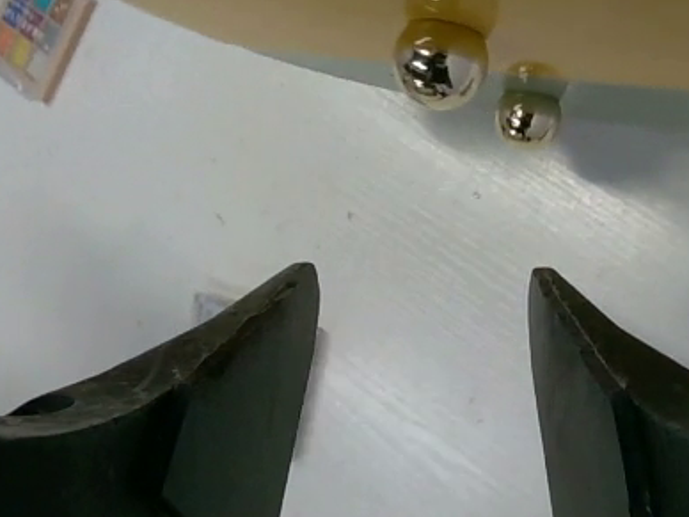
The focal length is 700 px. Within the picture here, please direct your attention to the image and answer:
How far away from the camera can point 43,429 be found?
7.0cm

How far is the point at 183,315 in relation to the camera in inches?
15.04

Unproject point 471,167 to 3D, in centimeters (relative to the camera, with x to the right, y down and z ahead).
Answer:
(5.5, -3.9, 29.8)

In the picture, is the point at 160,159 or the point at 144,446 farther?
the point at 160,159

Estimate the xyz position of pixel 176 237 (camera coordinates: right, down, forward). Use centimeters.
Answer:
(-8.7, -1.2, 38.5)

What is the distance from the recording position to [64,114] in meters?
0.43

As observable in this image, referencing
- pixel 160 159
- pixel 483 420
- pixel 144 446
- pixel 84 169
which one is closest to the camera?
pixel 144 446

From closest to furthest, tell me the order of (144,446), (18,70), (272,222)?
(144,446) → (272,222) → (18,70)

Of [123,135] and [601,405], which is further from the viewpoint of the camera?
[123,135]

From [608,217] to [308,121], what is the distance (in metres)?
0.15

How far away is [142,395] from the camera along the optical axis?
86mm

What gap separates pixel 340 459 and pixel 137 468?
27.0cm

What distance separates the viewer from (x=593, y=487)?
0.09 meters

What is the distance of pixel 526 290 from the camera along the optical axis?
11.25 inches

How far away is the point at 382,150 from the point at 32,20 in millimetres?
260

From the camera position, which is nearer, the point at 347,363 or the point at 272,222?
the point at 347,363

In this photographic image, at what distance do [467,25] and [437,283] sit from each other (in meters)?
0.17

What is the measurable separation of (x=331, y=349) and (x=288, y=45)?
16.7cm

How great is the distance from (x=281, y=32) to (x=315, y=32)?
0.042 feet

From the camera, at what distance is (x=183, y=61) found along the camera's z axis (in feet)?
1.26

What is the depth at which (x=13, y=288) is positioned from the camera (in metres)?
0.45

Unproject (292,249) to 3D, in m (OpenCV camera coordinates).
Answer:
(-0.024, -0.005, 0.347)

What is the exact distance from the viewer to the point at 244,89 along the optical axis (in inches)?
14.30
